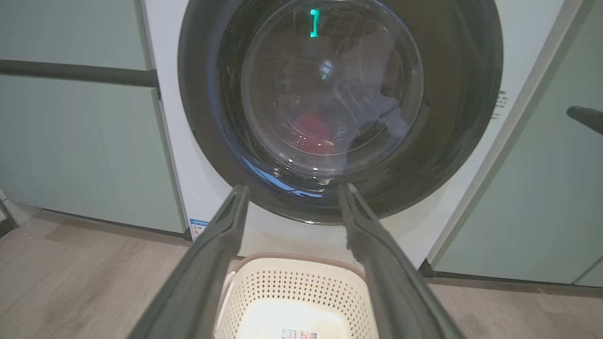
What's the range from the camera to the red clothes at column 313, row 131, in centimeters?

44.7

Pixel column 339, row 116 is how far from the camera, in centimeters?

42.3

Determine whether pixel column 539, row 215 is positioned farther from the camera than pixel column 220, row 99. Reply YES or NO.

YES.

